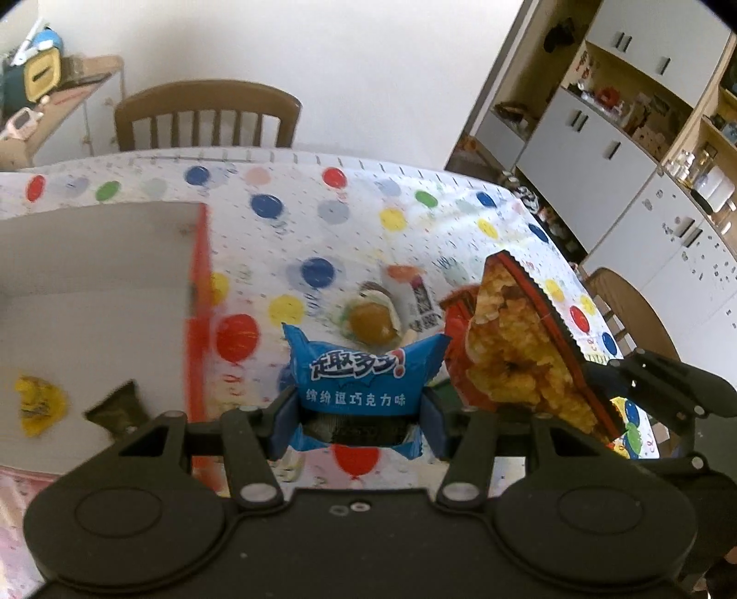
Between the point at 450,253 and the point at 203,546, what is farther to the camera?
the point at 450,253

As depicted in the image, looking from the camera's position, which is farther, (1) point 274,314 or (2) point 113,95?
(2) point 113,95

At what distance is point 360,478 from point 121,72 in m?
1.200

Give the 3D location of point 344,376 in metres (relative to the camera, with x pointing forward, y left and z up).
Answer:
(0.130, 0.007, -0.024)

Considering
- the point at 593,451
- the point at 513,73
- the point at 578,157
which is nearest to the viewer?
the point at 593,451

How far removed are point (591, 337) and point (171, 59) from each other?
1.266 metres

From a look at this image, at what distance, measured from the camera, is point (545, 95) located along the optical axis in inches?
83.81

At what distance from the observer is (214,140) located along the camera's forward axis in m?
0.712

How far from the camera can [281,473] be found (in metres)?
0.243

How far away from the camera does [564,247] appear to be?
2.092 metres

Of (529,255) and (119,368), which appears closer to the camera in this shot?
(119,368)

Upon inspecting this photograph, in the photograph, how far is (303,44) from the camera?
80.3cm

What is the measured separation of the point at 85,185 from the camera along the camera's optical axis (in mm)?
354

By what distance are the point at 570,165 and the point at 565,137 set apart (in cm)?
21.3

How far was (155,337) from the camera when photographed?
0.273 m

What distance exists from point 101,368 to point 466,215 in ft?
1.791

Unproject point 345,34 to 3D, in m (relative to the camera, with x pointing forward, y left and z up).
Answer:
(0.803, 0.051, 0.865)

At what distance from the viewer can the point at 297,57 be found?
83.7 cm

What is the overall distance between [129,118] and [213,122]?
213 millimetres

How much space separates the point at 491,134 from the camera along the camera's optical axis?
2503 millimetres

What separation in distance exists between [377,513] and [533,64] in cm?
327.5

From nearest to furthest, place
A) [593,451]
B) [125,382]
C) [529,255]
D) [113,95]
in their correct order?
[593,451]
[125,382]
[529,255]
[113,95]

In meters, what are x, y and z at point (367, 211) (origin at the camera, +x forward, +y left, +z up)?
(0.465, -0.007, 0.142)
